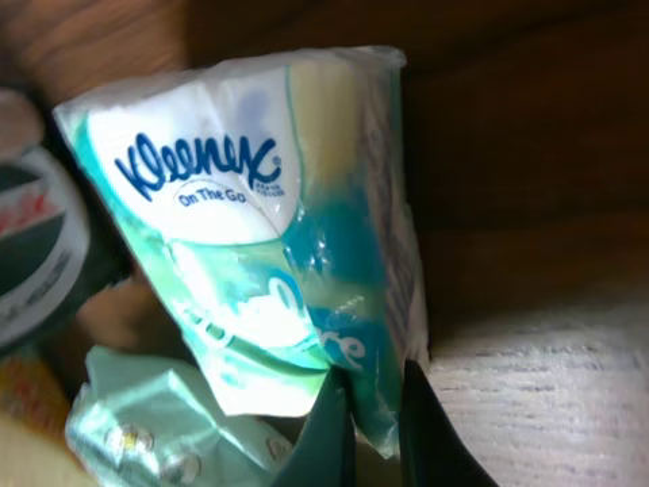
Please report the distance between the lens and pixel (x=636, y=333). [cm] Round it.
About 7 cm.
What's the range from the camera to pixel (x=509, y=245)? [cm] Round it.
8 cm.
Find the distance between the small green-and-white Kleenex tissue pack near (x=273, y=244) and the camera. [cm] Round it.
Around 8 cm.
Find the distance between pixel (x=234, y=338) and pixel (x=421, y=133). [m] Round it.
Around 0.06 m, point to point.
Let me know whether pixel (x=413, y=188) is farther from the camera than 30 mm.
yes
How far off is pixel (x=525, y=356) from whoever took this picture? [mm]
Roughly 86 mm.
